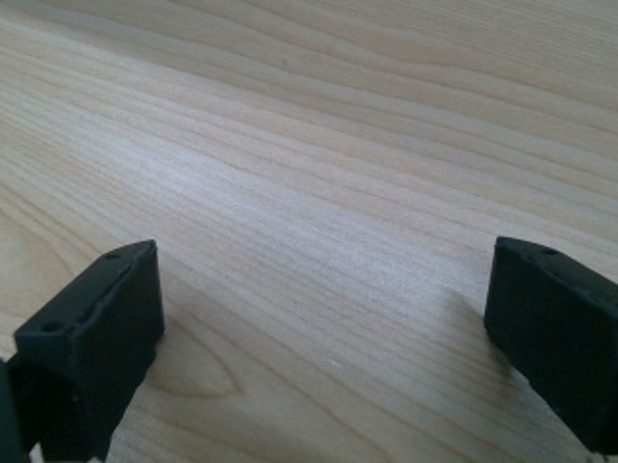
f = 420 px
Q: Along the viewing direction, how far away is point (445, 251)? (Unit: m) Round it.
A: It's 0.14 m away.
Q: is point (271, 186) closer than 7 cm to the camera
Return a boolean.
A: False
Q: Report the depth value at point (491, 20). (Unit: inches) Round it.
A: About 7 in.
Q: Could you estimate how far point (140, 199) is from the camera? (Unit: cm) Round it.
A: Estimated at 15 cm.
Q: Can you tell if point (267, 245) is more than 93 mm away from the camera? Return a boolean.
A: True
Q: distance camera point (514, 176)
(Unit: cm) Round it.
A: Depth: 15 cm.
